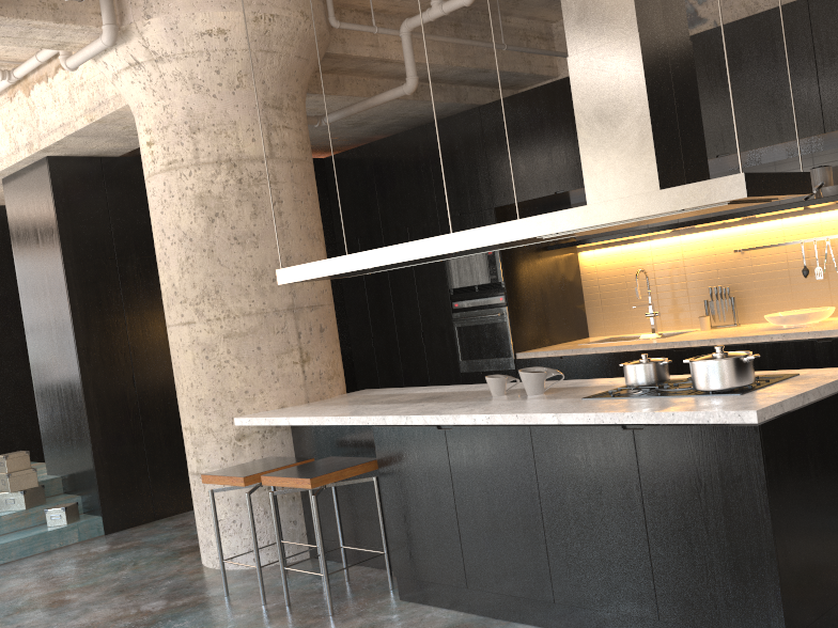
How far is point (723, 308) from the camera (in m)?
7.486
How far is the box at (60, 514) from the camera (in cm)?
742.9
